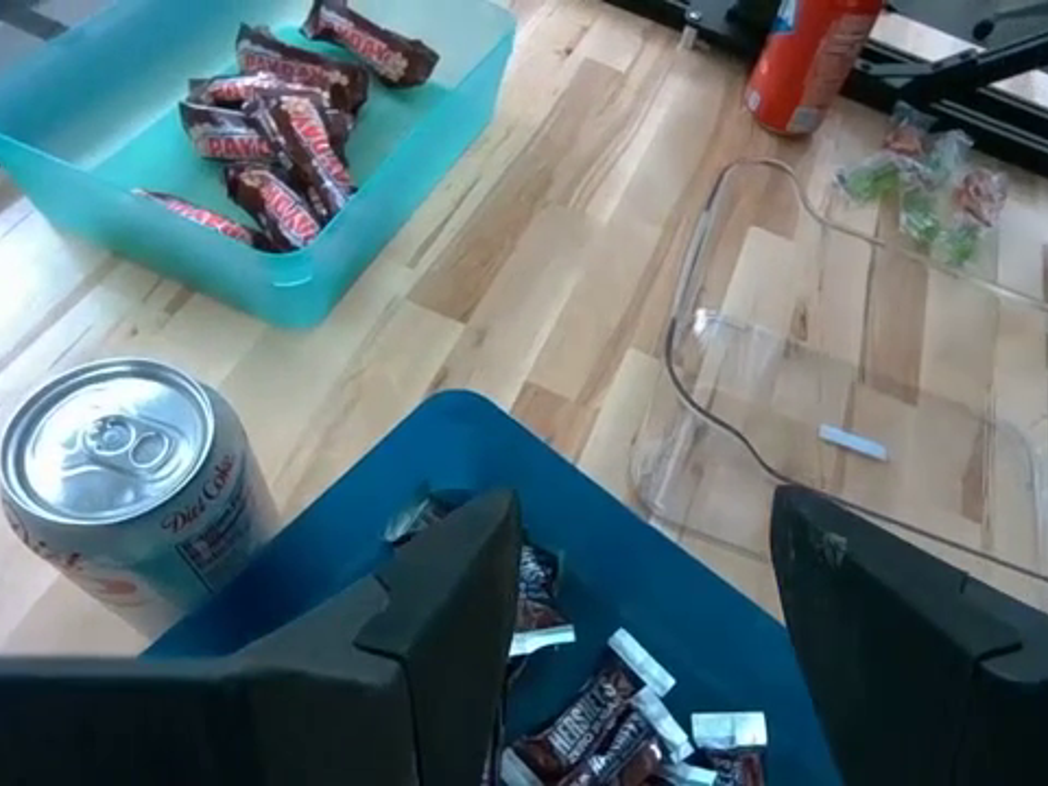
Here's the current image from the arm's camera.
Q1. What's the grasp width for the silver can? [inches]
A1. Roughly 3.2 inches

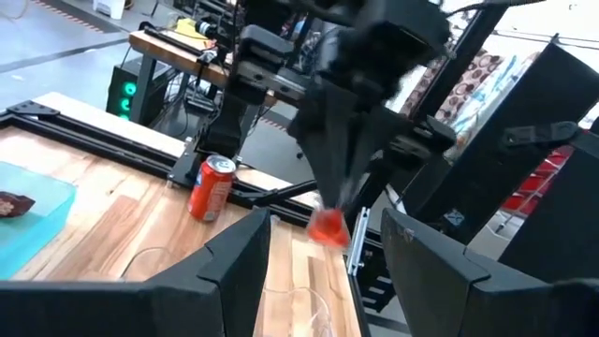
Q2. What's the grasp width for the red can? [inches]
A2. Roughly 2.5 inches

